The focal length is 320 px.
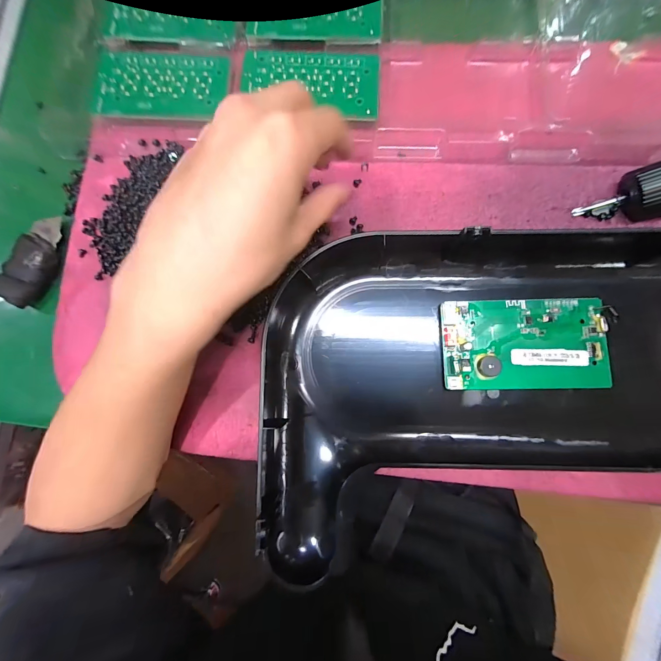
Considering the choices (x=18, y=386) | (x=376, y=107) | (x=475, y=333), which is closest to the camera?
(x=475, y=333)

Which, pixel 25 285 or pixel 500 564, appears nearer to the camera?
pixel 25 285

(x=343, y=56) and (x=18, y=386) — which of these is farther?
(x=18, y=386)

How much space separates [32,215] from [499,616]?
1.825ft

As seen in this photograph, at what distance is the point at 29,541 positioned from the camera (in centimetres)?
19.1

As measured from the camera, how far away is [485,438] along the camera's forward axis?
21.6 cm

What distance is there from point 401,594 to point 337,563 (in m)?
0.170

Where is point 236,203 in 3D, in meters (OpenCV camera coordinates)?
(-0.038, -0.051, 0.131)

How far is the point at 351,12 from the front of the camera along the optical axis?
0.256 m

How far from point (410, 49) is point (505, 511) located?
48.1 centimetres

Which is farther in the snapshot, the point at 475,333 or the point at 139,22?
the point at 139,22

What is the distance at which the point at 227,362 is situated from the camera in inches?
9.19

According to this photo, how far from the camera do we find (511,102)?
0.824ft

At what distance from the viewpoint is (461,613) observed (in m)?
0.306

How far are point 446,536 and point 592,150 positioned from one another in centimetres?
38.9

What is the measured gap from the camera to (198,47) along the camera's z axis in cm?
25.6

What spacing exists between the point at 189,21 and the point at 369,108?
165mm

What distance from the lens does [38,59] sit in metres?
0.262

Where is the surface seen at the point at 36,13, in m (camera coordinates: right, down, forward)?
(-0.252, -0.271, 0.277)

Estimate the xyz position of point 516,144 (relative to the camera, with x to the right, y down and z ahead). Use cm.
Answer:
(14.0, -14.0, 24.4)

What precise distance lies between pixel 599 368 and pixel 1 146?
0.476 meters

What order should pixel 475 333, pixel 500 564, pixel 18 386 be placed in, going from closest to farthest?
pixel 475 333 < pixel 18 386 < pixel 500 564

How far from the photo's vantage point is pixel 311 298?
225 mm
